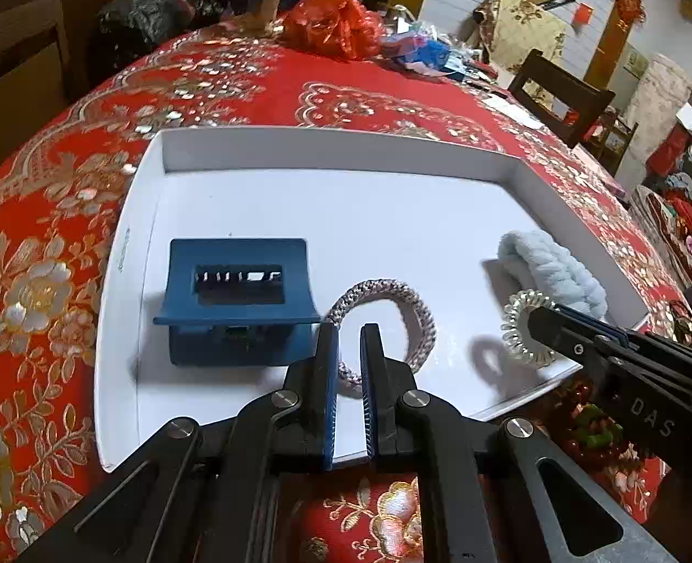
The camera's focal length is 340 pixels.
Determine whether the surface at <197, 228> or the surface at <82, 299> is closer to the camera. the surface at <82, 299>
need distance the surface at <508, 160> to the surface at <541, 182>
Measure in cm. about 4.2 cm
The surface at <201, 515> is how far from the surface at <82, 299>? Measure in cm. about 13.6 cm
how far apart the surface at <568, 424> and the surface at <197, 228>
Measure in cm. about 24.5 cm
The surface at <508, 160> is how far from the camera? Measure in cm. about 30.0 cm
